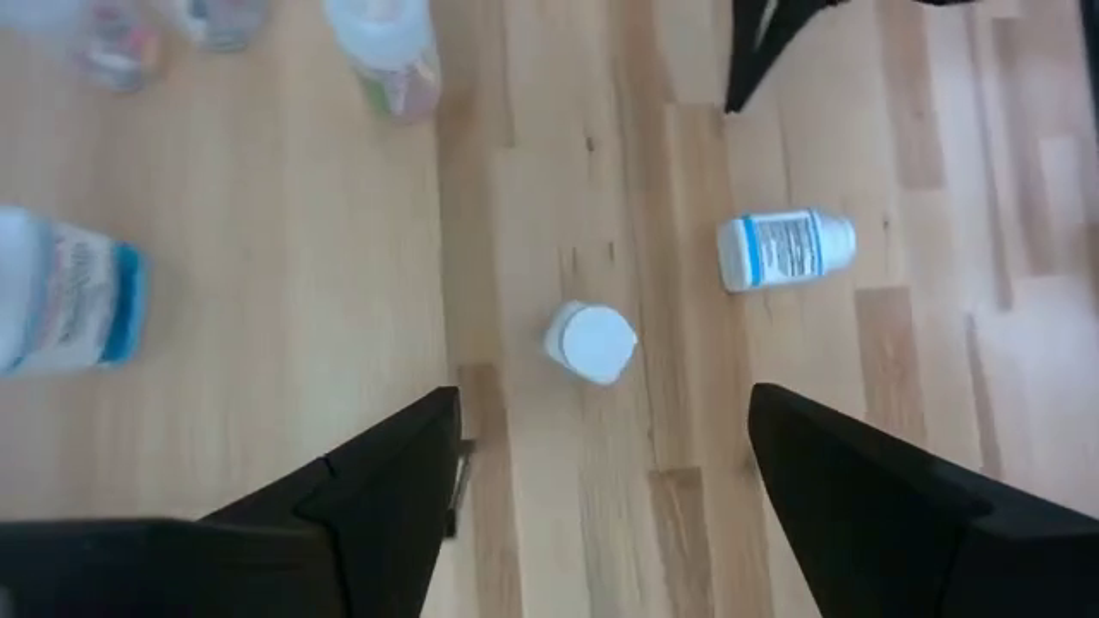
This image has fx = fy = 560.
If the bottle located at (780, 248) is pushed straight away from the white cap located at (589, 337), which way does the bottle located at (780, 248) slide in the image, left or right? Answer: right
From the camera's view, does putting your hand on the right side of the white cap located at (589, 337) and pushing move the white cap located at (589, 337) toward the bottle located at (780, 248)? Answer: no
